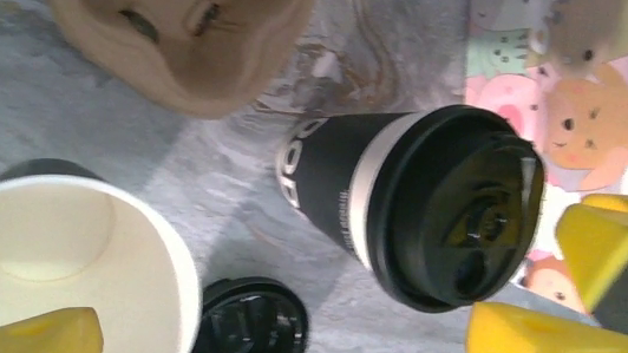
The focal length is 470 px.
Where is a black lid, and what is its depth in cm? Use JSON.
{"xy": [451, 241], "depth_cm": 17.8}
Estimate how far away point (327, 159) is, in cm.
22.1
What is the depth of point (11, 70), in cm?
21.4
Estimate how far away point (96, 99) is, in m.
0.23
